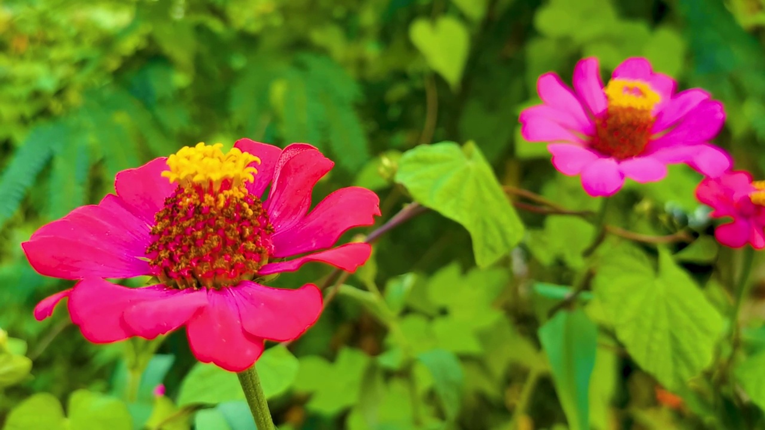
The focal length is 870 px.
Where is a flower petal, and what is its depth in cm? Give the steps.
Pixel: (92, 243)
Edges: (24, 252), (148, 236)
Apparent size = sqrt((148 - 24)^2 + (252 - 236)^2) = 125 px
Real size ≈ 2.0 cm
Depth = focal length * real size / apparent size = 870 * 2.0 / 125 = 13.9 cm
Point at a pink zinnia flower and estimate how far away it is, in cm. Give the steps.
Pixel: (202, 249)
Edges: (37, 271), (377, 212)
Apparent size = sqrt((377 - 37)^2 + (271 - 212)^2) = 345 px
Real size ≈ 5.6 cm
Depth = focal length * real size / apparent size = 870 * 5.6 / 345 = 14.1 cm
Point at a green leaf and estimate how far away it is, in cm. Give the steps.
Pixel: (660, 316)
Edges: (611, 255), (702, 369)
Apparent size = sqrt((702 - 611)^2 + (369 - 255)^2) = 146 px
Real size ≈ 2.9 cm
Depth = focal length * real size / apparent size = 870 * 2.9 / 146 = 17.3 cm
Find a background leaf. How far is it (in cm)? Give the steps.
Pixel: (463, 195)
Edges: (417, 147), (513, 245)
Apparent size = sqrt((513 - 417)^2 + (245 - 147)^2) = 137 px
Real size ≈ 2.7 cm
Depth = focal length * real size / apparent size = 870 * 2.7 / 137 = 17.1 cm
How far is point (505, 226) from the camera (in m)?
0.168
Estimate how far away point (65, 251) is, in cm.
13.2
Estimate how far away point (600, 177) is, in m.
0.152
